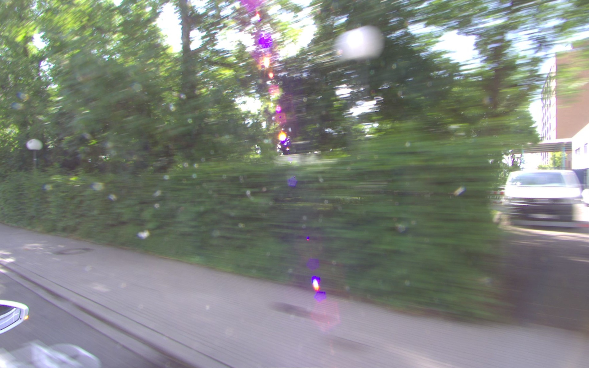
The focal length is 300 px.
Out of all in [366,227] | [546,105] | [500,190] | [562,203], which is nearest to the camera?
[500,190]

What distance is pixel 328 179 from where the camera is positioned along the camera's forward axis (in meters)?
4.42

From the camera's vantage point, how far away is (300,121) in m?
8.84

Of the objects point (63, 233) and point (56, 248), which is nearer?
point (56, 248)

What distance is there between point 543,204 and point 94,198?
14030 mm

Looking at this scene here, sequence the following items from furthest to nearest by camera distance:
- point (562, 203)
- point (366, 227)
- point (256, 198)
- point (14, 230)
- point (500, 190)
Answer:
point (14, 230) > point (562, 203) > point (256, 198) > point (366, 227) > point (500, 190)

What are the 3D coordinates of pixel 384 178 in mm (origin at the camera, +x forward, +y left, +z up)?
(3851, -1141, 140)

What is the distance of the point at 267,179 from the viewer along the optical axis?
5.17m

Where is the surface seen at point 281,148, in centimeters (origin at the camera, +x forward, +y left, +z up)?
(4684, 202, 611)

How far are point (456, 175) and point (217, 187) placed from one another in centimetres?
401

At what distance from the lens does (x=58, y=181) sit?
10.7m

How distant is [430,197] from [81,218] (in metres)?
10.6

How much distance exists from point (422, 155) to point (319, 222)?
1.67m

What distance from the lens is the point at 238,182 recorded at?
553 cm

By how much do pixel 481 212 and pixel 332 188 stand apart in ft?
6.34

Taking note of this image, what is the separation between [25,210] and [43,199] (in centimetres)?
279

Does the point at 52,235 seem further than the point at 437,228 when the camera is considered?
Yes

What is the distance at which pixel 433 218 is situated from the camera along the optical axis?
11.8 ft

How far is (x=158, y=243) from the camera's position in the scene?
23.5 ft

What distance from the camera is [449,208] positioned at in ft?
11.3

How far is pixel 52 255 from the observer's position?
7001 millimetres

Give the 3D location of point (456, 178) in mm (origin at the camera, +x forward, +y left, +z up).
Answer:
(3453, -1850, 117)

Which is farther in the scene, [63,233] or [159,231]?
[63,233]
